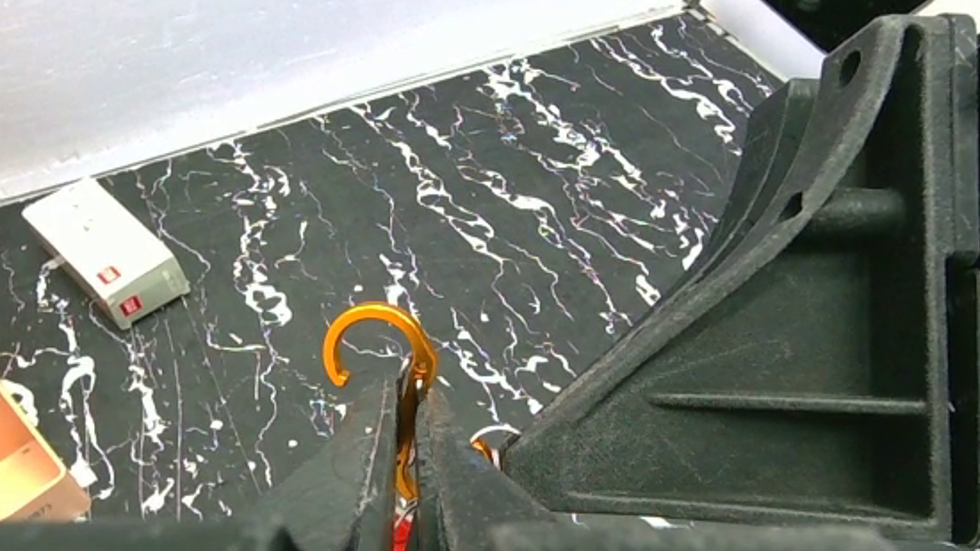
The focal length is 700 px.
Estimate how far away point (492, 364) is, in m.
0.46
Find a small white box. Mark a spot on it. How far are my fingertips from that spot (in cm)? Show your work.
Where the fingertips would meet: pixel (406, 405), depth ≈ 14.9 cm
Small white box: pixel (109, 250), depth ≈ 46.1 cm
Forward = object depth - fingertip depth = 46.1 - 14.9 = 31.2 cm
Right of the fingertips ≈ -20.0 cm
Down from the fingertips ≈ -6.3 cm
Distance = sqrt(forward^2 + right^2 + down^2) = sqrt(31.2^2 + (-20.0)^2 + (-6.3)^2) = 37.6 cm
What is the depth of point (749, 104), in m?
0.64
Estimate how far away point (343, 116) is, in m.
0.61
